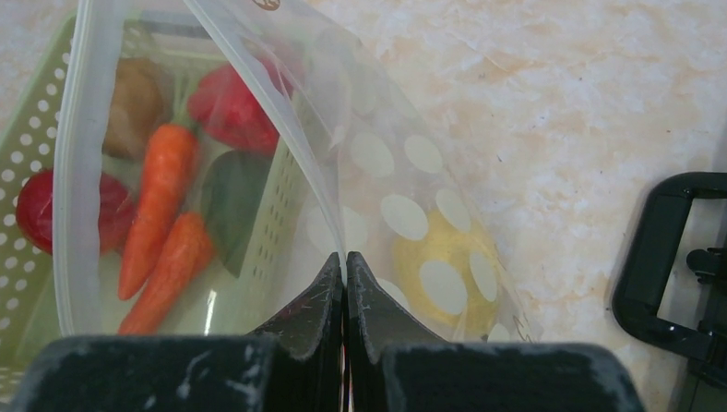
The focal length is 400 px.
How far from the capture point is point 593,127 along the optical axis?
0.345 metres

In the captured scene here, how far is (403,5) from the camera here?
0.398 meters

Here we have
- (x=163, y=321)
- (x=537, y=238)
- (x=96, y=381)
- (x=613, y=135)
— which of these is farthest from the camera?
(x=613, y=135)

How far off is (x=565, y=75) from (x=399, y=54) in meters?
0.153

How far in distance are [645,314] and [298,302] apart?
0.282 metres

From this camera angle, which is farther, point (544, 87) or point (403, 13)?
point (403, 13)

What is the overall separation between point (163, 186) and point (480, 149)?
0.864ft

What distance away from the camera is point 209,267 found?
0.309 m

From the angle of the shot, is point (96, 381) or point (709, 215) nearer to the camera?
point (96, 381)

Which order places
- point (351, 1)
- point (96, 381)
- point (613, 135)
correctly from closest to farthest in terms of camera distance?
point (96, 381) → point (613, 135) → point (351, 1)

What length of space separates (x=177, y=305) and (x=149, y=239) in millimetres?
54

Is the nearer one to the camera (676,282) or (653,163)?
(676,282)

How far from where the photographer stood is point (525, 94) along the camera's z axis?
359 millimetres

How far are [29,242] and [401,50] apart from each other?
0.357 m

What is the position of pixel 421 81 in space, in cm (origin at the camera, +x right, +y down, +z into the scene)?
(5.3, -11.5, 36.9)

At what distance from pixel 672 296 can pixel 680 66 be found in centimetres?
21.0

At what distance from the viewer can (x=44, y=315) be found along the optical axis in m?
0.317

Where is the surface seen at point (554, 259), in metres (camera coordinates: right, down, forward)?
(0.149, 0.041, 0.313)

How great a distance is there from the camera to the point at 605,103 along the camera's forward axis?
0.352 meters

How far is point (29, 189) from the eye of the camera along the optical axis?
27.7 centimetres

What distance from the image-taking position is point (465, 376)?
0.104 ft

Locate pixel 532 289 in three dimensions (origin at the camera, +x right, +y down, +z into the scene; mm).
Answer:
(130, 64, 307)

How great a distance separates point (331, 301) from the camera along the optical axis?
0.097 metres
